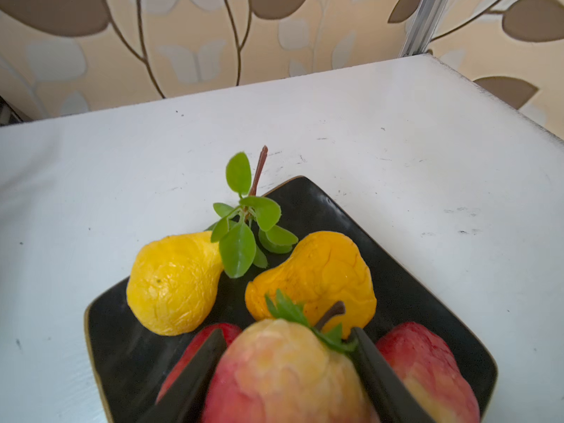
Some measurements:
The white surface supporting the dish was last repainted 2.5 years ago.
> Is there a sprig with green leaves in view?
Yes, there is.
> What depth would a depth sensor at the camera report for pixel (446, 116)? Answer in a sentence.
From the lens, pixel (446, 116) is about 35.3 cm away.
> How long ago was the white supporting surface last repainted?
The white supporting surface was last repainted 2.5 years ago.
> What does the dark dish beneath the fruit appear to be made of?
Glazed ceramic, apparently
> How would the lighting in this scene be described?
Soft, diffuse light
